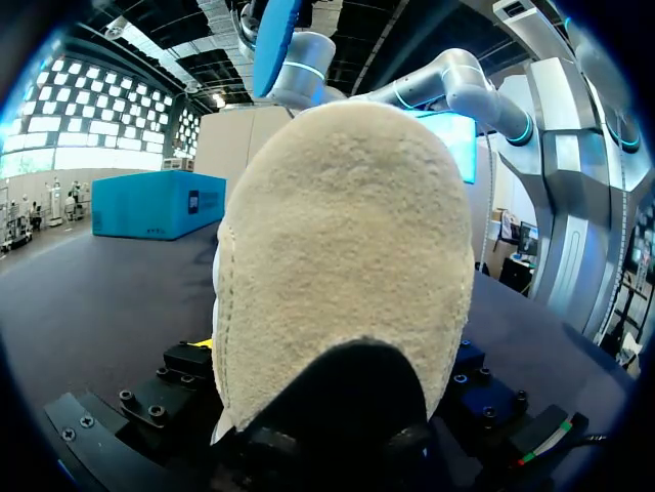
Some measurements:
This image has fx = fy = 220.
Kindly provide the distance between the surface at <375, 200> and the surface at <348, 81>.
257.8 inches
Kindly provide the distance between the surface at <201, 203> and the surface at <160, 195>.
6.2 inches
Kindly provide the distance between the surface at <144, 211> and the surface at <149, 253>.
5.2 inches
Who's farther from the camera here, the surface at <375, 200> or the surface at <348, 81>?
the surface at <348, 81>
